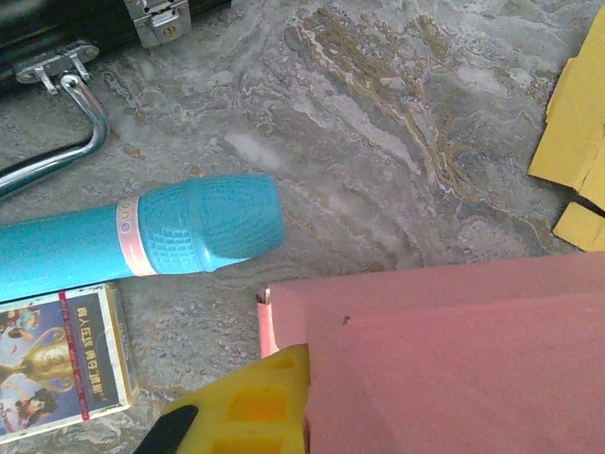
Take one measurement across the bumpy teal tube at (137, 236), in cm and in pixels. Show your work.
True size ≈ 3.4 cm
Opposite edges: (132, 199), (144, 275)
Apparent size = sqrt((144 - 132)^2 + (275 - 199)^2) = 77 px
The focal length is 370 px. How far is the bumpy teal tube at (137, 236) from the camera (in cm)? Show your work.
Depth = focal length * true size / apparent size = 370 * 3.4 / 77 = 16.3 cm
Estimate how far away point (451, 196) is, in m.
0.23
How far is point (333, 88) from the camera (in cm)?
22.0
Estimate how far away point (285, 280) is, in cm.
20.8
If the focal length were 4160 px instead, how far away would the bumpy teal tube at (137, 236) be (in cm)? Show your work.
Depth = focal length * true size / apparent size = 4160 * 3.4 / 77 = 183.7 cm
